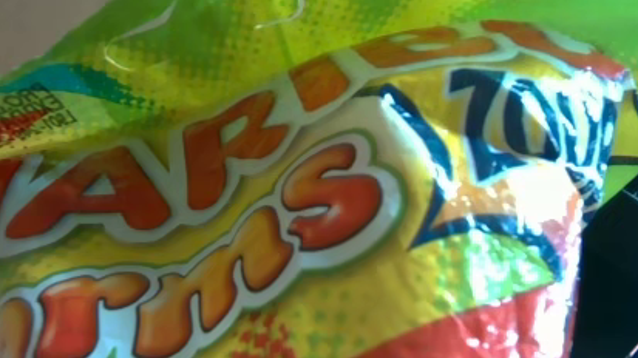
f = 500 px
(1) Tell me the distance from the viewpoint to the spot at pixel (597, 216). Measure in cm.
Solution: Roughly 15.7 centimetres
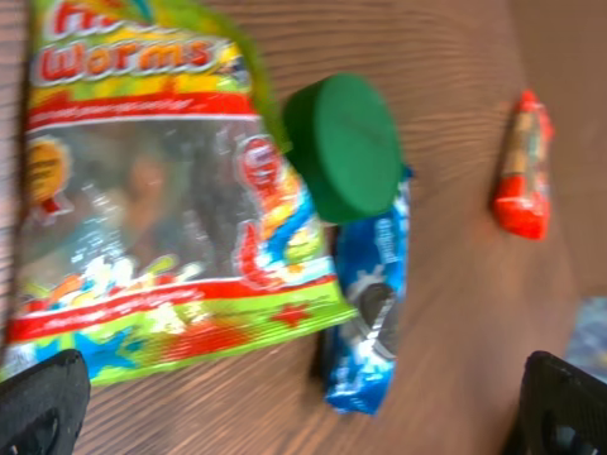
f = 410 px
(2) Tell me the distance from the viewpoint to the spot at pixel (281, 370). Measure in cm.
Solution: Roughly 24.0 centimetres
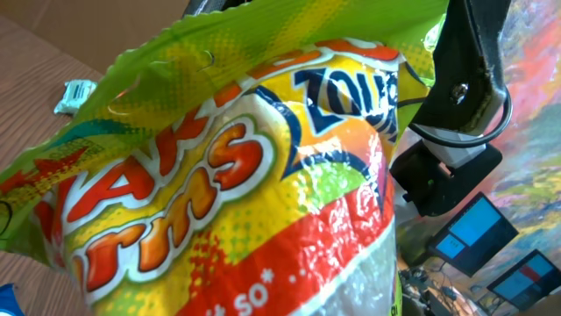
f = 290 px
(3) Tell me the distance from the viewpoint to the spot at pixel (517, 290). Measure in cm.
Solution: Roughly 175.0 centimetres
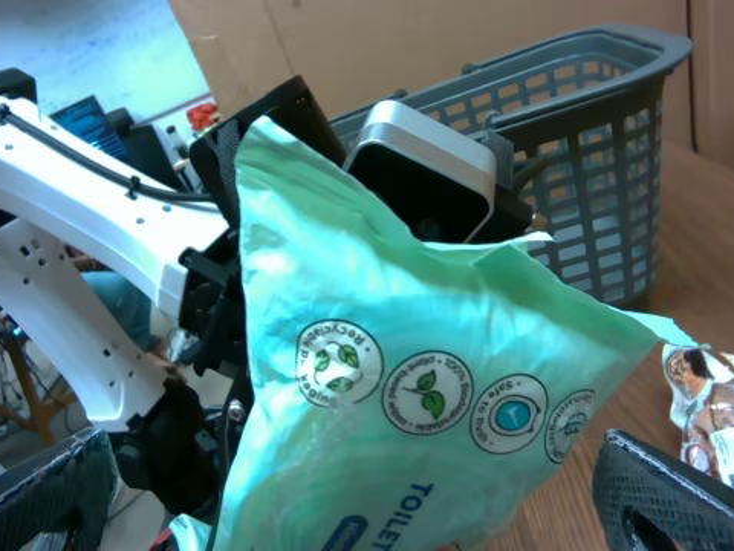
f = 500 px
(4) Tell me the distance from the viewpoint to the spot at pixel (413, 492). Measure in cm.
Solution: Roughly 8.7 centimetres
